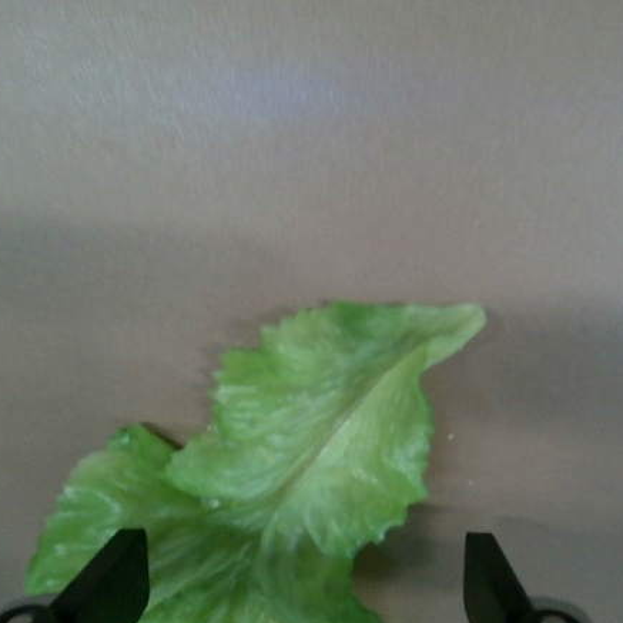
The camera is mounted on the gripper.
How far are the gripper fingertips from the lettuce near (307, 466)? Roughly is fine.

1 in, roughly.

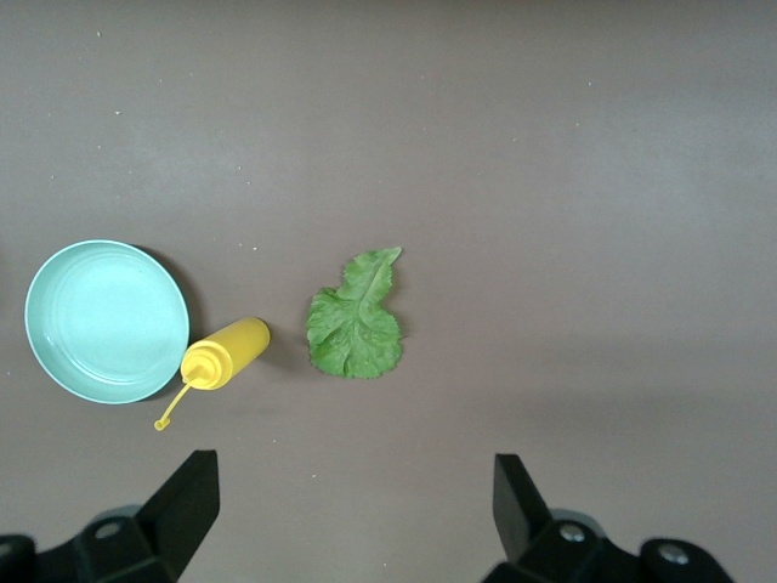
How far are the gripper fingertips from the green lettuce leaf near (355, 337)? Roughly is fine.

16 in, roughly.

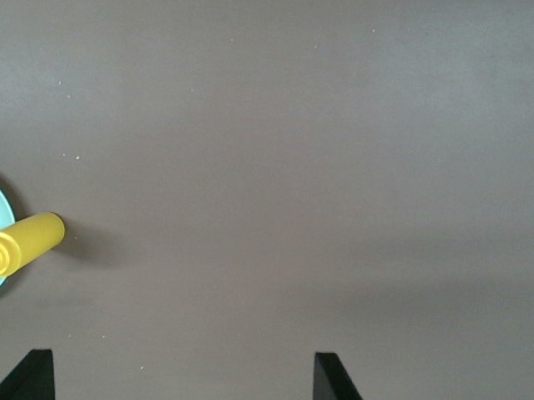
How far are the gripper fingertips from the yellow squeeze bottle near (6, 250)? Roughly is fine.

13 in, roughly.

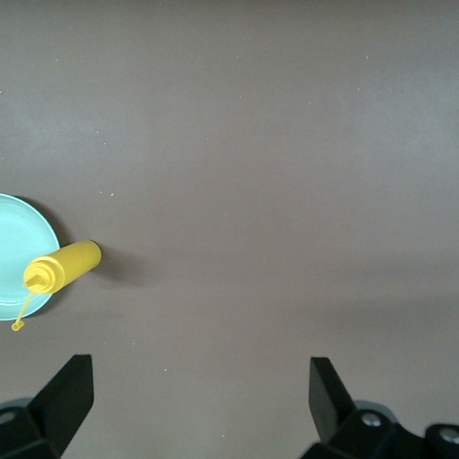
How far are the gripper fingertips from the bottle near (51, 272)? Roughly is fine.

13 in, roughly.

